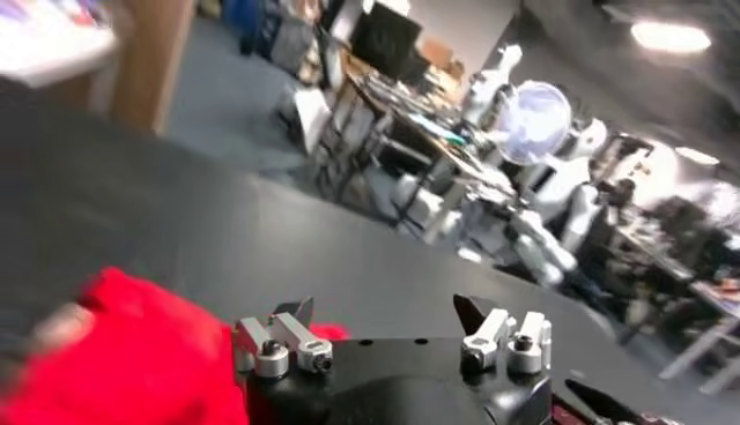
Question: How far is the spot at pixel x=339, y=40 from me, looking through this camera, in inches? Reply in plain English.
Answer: The distance from the camera to the spot at pixel x=339, y=40 is 110.5 inches.

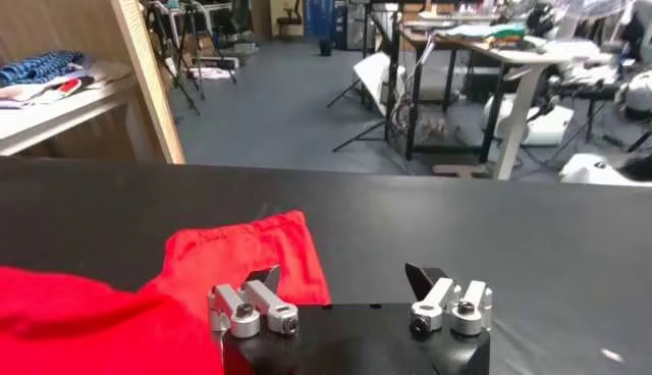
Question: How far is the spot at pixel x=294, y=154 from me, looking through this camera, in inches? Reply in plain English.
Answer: The distance from the camera to the spot at pixel x=294, y=154 is 94.4 inches.

